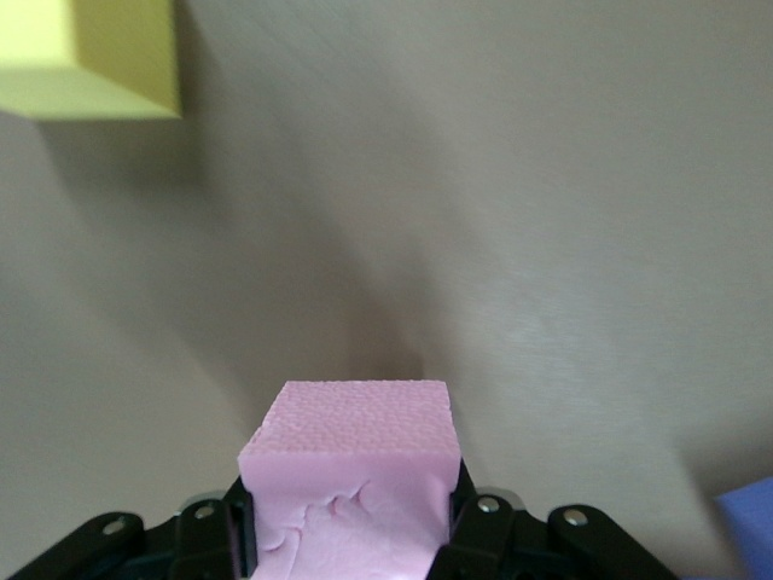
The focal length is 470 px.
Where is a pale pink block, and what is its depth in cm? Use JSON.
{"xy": [350, 464], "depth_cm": 12.3}
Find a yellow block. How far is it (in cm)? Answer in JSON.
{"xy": [79, 59], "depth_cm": 13.5}
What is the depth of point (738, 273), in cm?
18.1
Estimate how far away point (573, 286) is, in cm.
18.6
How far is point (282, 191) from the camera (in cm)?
18.7
